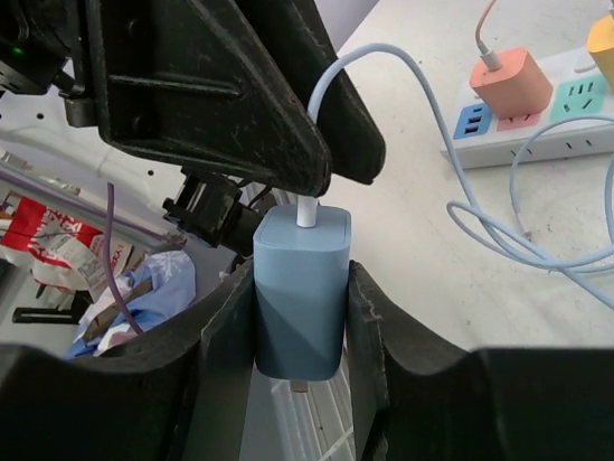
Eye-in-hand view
Find out if point [166, 231] is farther than 20 inches from the camera Answer: Yep
What is the range offset of point [369, 13] behind point [261, 138]? Reply in plain English. Answer: Point [369, 13] sits deeper in the scene than point [261, 138], by 23.7 inches.
Estimate the distance that separates point [261, 138] and point [199, 229]. Reply in plain English. Answer: The straight-line distance between point [261, 138] and point [199, 229] is 16.4 inches.
